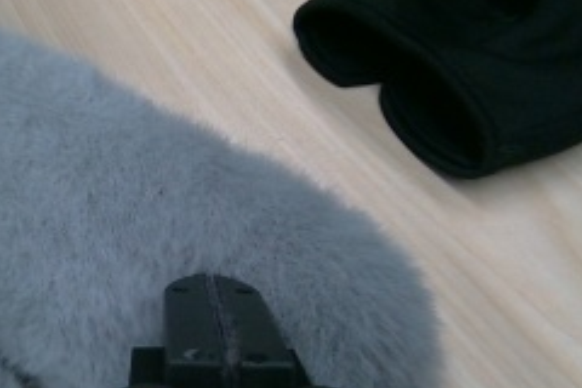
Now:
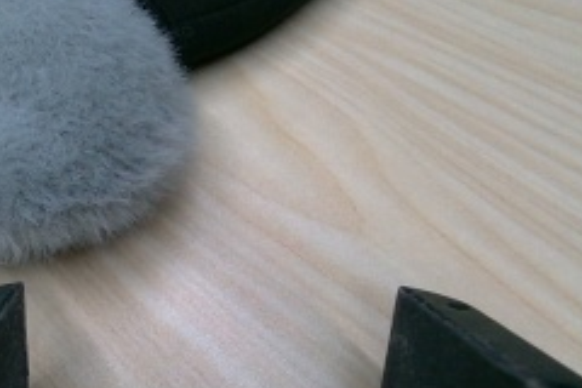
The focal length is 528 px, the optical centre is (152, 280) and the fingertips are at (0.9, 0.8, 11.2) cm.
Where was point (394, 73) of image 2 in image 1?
out of view
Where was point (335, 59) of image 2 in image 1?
out of view
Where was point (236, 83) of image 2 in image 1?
[531, 193]
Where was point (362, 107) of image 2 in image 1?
out of view
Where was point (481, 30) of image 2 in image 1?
out of view
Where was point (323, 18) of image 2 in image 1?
out of view
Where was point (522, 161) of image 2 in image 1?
out of view
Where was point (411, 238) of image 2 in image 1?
out of view
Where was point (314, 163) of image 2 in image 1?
out of view
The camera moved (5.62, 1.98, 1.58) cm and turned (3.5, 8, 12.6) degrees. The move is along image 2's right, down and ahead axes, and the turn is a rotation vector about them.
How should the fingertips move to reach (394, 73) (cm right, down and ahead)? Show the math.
Match in image 1: out of view, so can't triangulate
Estimated depth ≈ 15.1 cm
Right of the camera = (x − centre x) × depth / focal length = (394 − 152) × 15.1 / 528 = 6.9 cm
Down from the camera = (y − centre y) × depth / focal length = (73 − 280) × 15.1 / 528 = -5.9 cm
From the fingertips = (right, down, depth) − fingertips = (6.9, -5.9, 15.1) − (0.9, 0.8, 11.2) = (6.0, -6.7, 3.9) cm
Between the fingers? no
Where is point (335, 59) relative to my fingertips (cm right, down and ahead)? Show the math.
Match in image 1: out of view, so can't triangulate
Estimated depth ≈ 15.5 cm
Right of the camera = (x − centre x) × depth / focal length = (335 − 152) × 15.5 / 528 = 5.4 cm
Down from the camera = (y − centre y) × depth / focal length = (59 − 280) × 15.5 / 528 = -6.5 cm
From the fingertips = (right, down, depth) − fingertips = (5.4, -6.5, 15.5) − (0.9, 0.8, 11.2) = (4.5, -7.3, 4.3) cm
Between the fingers? no
